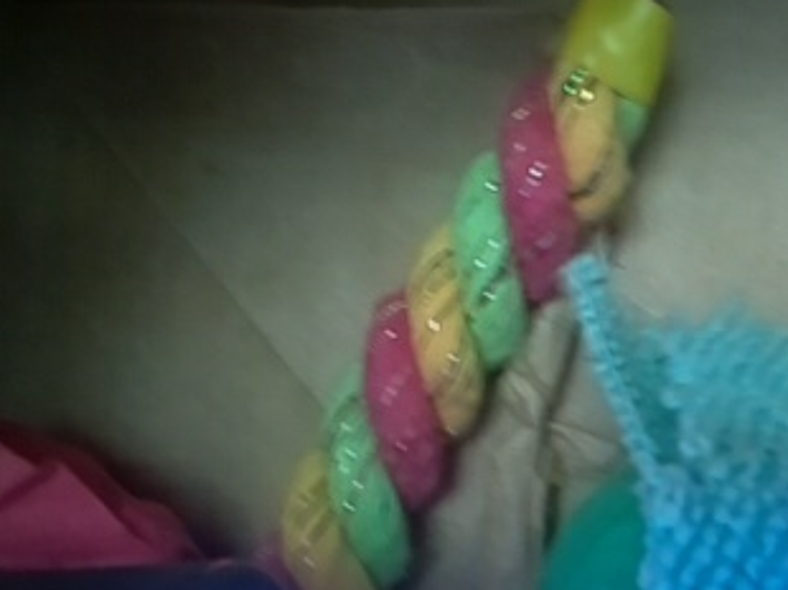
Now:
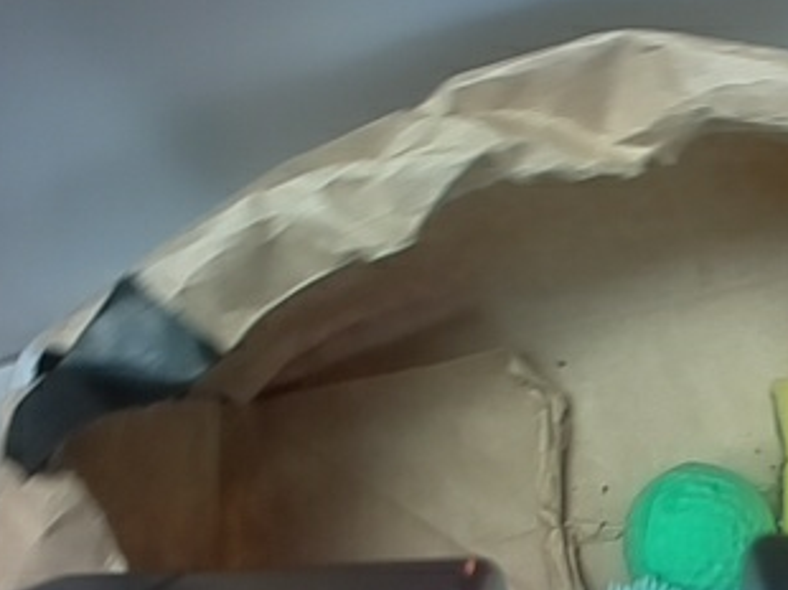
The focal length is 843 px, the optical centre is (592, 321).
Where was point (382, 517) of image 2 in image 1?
[187, 303]
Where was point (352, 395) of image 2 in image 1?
[194, 39]
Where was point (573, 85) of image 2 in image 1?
out of view
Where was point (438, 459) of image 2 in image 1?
[330, 216]
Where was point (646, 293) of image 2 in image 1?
out of view
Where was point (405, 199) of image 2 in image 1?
out of view
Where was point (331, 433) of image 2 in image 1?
[134, 106]
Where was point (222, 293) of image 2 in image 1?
out of view
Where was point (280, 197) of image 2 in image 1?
out of view
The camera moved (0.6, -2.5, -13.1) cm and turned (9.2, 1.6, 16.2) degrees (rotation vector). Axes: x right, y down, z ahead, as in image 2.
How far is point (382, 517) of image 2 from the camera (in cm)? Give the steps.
In image 1: (187, 303)
Lens distortion: small
Without the rotation = (187, 303) rotated by (-9.2, -1.6, -16.2) degrees = (180, 560)
Shift in x = 180 − 382 = -202 px
Pixels from centre = 180 − 592 = -412 px
Depth = (focal length × move right − pixels from centre × move ahead) / shift = (843 × 0.6 − (-412) × (-13.1)) / (-202) = (505.8 − 5397.2) / (-202) = -4891.4 / (-202) = 24.2 cm
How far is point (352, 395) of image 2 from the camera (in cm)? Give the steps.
In image 1: (194, 39)
Lens distortion: too large to triangulate
Estimated depth ≈ 24.7 cm
